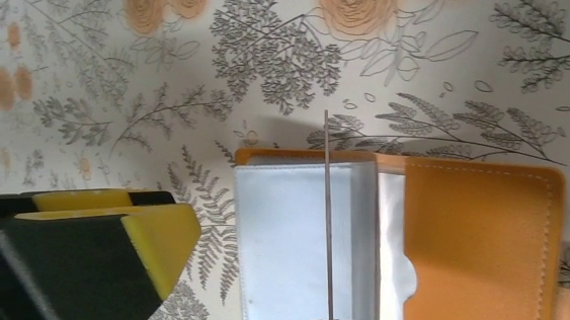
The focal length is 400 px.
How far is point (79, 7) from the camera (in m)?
0.276
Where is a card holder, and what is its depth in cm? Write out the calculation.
Location: (489, 308)
Edge pixels: (404, 305), (559, 243)
Size in the image = sqrt((559 - 404)**2 + (305 - 243)**2) = 167 px
Physical size ~ 6.7 cm
Distance from the camera = focal length * physical size / size in the image = 400 * 6.7 / 167 = 16.0 cm
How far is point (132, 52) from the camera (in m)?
0.255
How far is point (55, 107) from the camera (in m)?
0.315
